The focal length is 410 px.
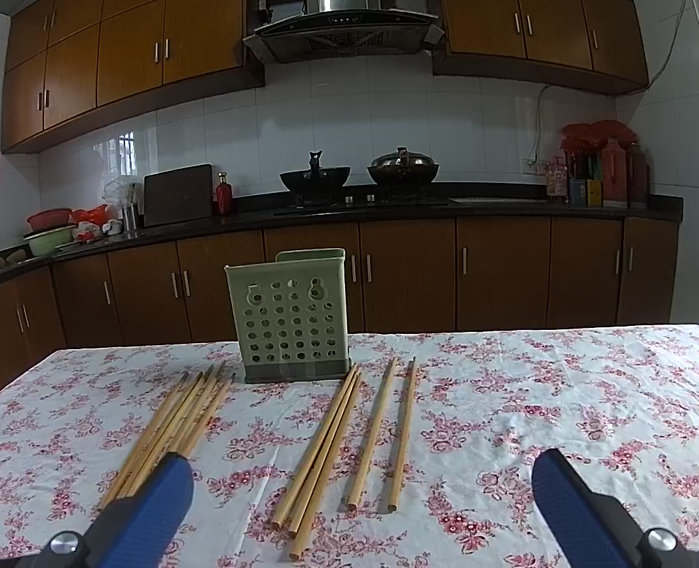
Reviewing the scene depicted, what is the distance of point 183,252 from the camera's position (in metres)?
1.64

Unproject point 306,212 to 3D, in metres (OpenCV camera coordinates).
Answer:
(-0.180, -0.300, 1.686)

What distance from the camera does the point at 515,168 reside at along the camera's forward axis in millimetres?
2084

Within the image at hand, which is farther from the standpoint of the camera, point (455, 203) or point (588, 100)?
point (588, 100)

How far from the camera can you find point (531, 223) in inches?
62.08

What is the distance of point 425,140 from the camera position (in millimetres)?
2078

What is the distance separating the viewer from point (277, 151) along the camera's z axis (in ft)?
6.94

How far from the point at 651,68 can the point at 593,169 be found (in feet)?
2.41

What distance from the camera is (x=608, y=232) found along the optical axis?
156.0 cm

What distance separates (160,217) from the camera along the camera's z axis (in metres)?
2.11

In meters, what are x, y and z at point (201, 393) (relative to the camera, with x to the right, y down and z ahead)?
(-0.178, 0.127, 0.455)

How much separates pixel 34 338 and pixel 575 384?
2.08 metres

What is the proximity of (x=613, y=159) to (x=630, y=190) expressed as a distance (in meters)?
0.20

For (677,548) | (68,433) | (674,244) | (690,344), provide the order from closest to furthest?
(677,548) → (68,433) → (690,344) → (674,244)

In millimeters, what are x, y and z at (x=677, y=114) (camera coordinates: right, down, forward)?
(1589, -925, 1414)

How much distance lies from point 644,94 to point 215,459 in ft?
8.24

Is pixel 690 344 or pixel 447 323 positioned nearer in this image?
pixel 690 344

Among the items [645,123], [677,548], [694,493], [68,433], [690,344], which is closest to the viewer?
[677,548]

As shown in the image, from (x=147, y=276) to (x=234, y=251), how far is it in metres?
0.44

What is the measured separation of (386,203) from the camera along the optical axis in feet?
5.58

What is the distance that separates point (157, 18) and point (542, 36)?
187.9 centimetres

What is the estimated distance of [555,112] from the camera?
6.559ft

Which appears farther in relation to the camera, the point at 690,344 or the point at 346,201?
the point at 346,201
